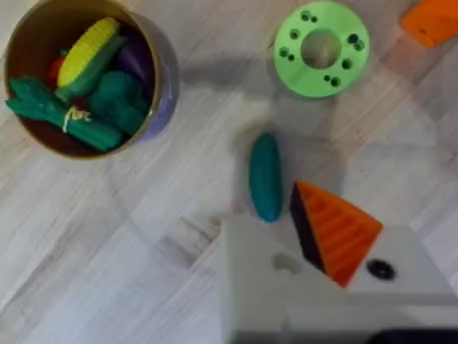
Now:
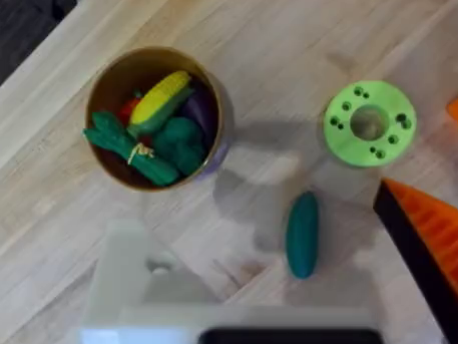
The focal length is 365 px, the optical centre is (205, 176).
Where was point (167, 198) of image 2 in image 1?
[120, 161]
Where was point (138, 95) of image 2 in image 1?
[63, 53]
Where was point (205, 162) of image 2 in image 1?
[148, 118]
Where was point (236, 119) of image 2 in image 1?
[179, 65]
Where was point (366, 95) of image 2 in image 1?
[314, 19]
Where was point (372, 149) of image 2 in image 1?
[326, 78]
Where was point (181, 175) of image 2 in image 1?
[125, 135]
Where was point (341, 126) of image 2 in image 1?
[291, 57]
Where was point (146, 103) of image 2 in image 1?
[72, 61]
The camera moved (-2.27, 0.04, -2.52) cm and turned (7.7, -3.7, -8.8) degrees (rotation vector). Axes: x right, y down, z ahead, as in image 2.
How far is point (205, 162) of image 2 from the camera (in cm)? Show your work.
In image 1: (148, 118)
Lens distortion: small
With the camera's turn undone = (148, 118) rotated by (-7.7, 3.7, 8.8) degrees = (178, 162)
Shift in x = 178 − 205 = -27 px
Pixels from centre = 178 − 205 = -27 px
Depth = (focal length × move right − pixels from centre × move ahead) ÷ shift = (365 × (-2.27) − (-27) × (-2.52)) ÷ (-27) = (-828.55 − 68.04) ÷ (-27) = -896.59 ÷ (-27) = 33.2 cm
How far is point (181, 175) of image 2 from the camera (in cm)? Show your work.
In image 1: (125, 135)
Lens distortion: small
With the camera's turn undone = (125, 135) rotated by (-7.7, 3.7, 8.8) degrees = (153, 175)
Shift in x = 153 − 181 = -28 px
Pixels from centre = 153 − 205 = -52 px
Depth = (focal length × move right − pixels from centre × move ahead) ÷ shift = (365 × (-2.27) − (-52) × (-2.52)) ÷ (-28) = (-828.55 − 131.04) ÷ (-28) = -959.59 ÷ (-28) = 34.3 cm
